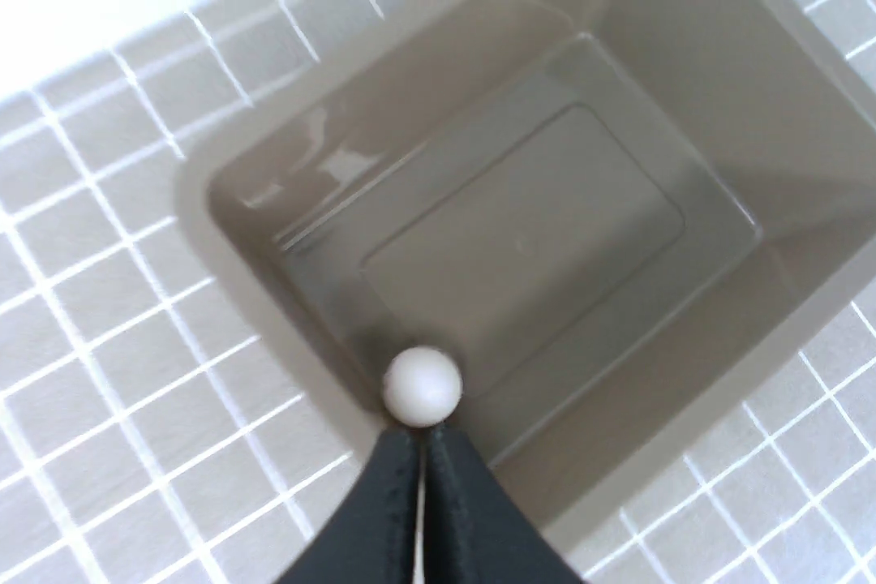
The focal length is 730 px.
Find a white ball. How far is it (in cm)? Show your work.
Location: (424, 378)
Edges: (422, 346), (422, 427)
Apparent size = 427 − 346 = 81 px
Real size ≈ 4.0 cm
Depth = focal length × real size / apparent size = 730 × 4.0 / 81 = 36.0 cm
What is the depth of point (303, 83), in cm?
31.6
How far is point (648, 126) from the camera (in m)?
0.448
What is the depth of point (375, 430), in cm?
29.1
